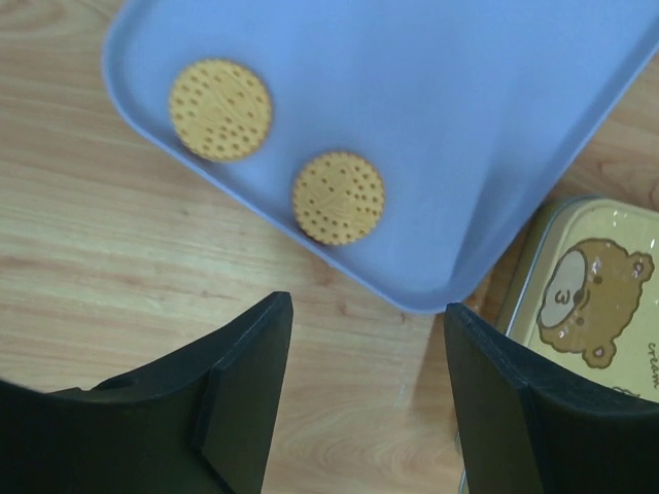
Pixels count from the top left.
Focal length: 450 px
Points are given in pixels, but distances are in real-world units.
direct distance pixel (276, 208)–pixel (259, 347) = 13 cm
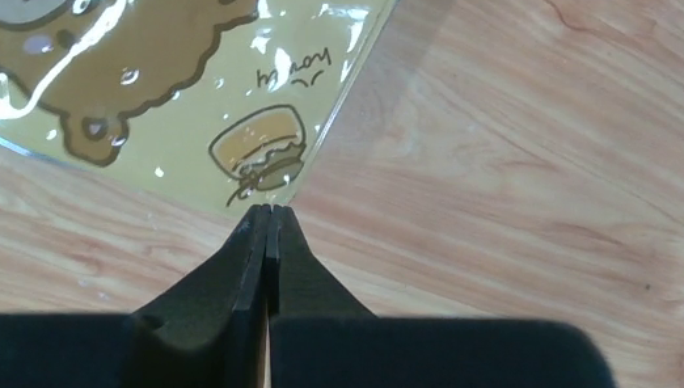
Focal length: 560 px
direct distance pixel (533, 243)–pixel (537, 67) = 9 cm
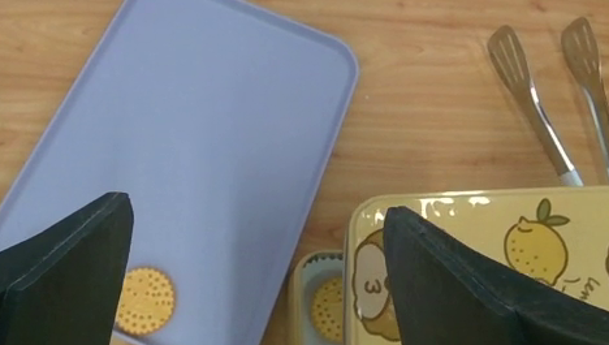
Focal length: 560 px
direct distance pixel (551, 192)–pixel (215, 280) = 25 cm
